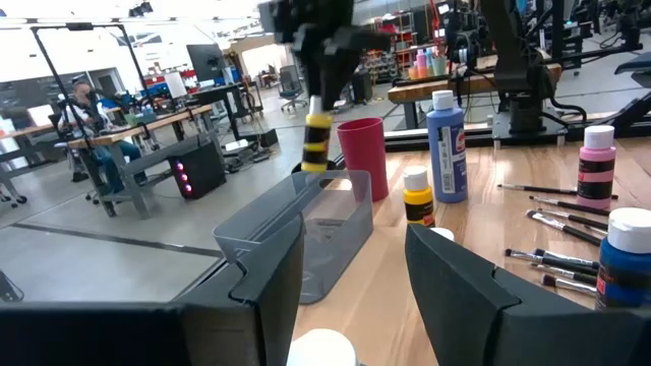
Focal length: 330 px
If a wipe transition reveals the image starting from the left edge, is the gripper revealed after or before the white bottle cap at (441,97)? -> Before
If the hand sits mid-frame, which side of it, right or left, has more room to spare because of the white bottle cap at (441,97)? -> Left
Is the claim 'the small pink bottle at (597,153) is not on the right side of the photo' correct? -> No
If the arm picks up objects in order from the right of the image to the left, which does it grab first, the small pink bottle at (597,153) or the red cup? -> The small pink bottle
